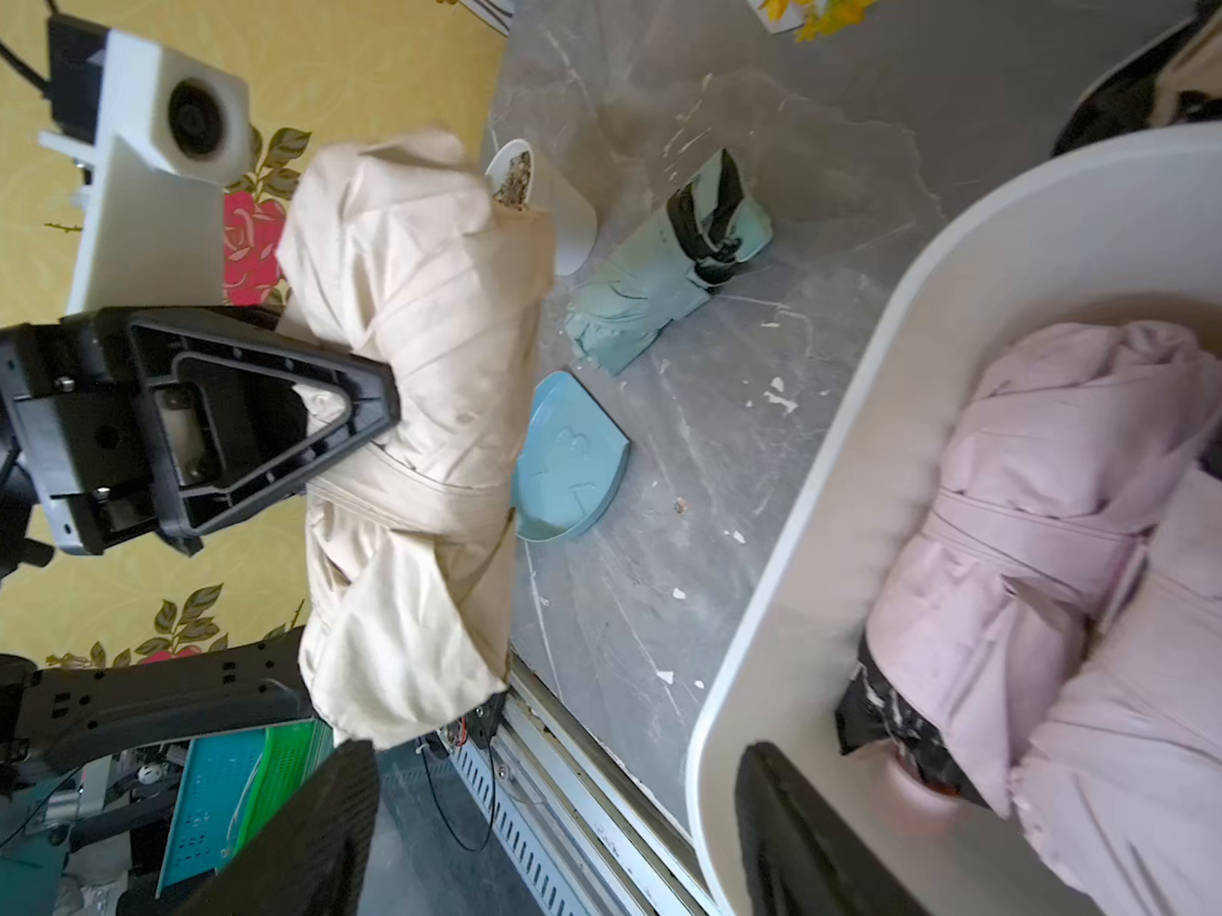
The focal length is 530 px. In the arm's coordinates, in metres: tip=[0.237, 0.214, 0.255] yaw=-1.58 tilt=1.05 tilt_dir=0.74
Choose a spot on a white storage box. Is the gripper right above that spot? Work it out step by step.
White storage box: pixel (1135, 228)
Where the gripper would land: (547, 770)
Error right in the image ≈ 0.085 m
Error up in the image ≈ 0.122 m
Image right, in the arm's axes = (cos(yaw), sin(yaw)) = (cos(-1.58), sin(-1.58)) = (-0.009, -1.000)
Image up, in the arm's axes = (-sin(yaw), cos(yaw)) = (1.000, -0.009)
Move = error right × image right + error up × image up = 0.085 × (-0.009, -1.000) + 0.122 × (1.000, -0.009) = (0.121, -0.086) m
Target = tip + move = (0.237, 0.214) + (0.121, -0.086) = (0.358, 0.128) m
Length of the move = √(0.121² + (-0.086)²) = 0.148 m
Lined up (within 0.02 m)? 0.148 ≥ 0.02, so no
